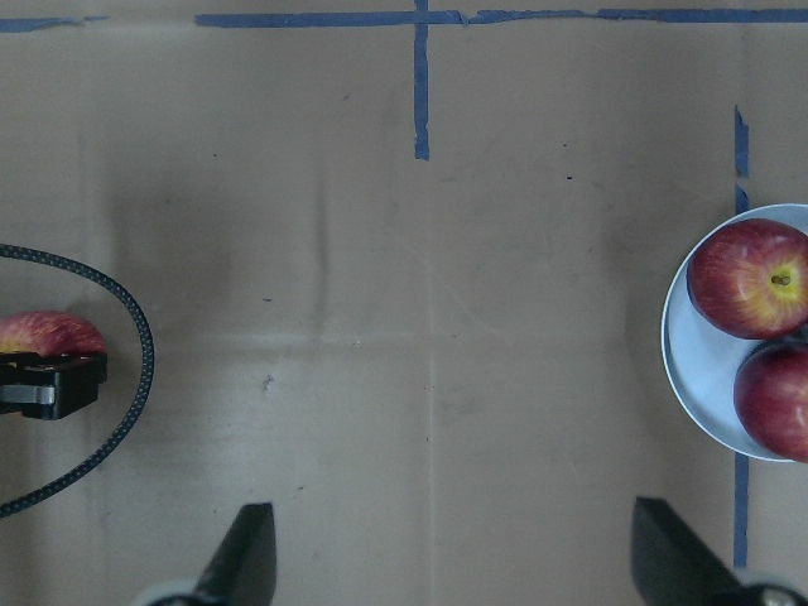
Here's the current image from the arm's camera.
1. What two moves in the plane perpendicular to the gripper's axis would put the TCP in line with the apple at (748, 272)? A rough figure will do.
right by 20 centimetres and up by 6 centimetres
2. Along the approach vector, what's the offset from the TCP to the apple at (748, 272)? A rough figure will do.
approx. 20 centimetres
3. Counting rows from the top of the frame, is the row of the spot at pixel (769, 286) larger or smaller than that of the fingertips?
smaller
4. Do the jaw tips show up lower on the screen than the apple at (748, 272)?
yes
